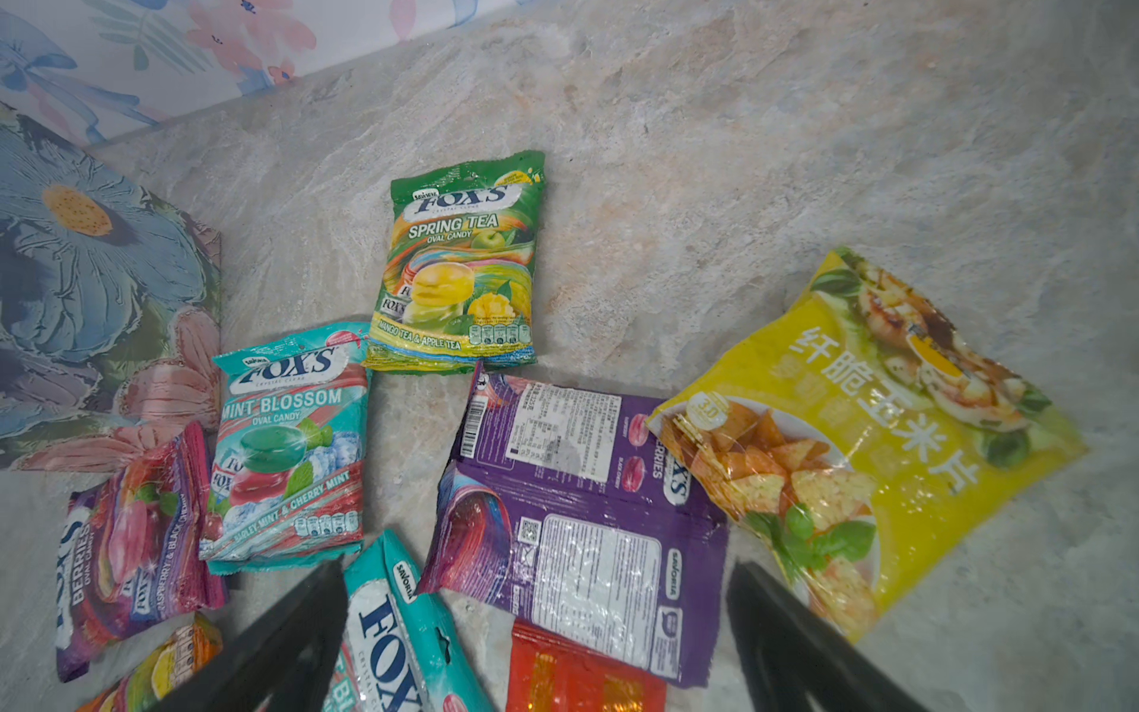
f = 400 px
Operator: Suppose someone pokes the yellow packet at pixel (864,432) so it slides left in the picture; does it go toward the centre or away from the centre of the frame?
Robot: Toward the centre
Operator: Would a gripper starting at the right edge of the image have more or less risk of hitting the yellow packet at pixel (864,432) than one at the left edge?
Robot: More
